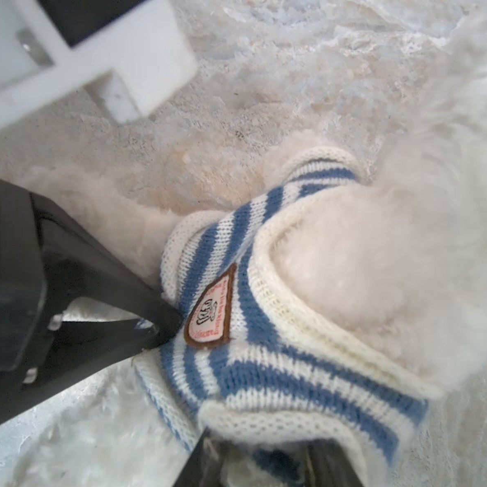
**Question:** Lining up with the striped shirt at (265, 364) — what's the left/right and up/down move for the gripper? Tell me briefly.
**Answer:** That's 0cm right and 3cm up.

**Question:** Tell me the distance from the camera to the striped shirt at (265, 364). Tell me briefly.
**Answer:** It's 8cm away.

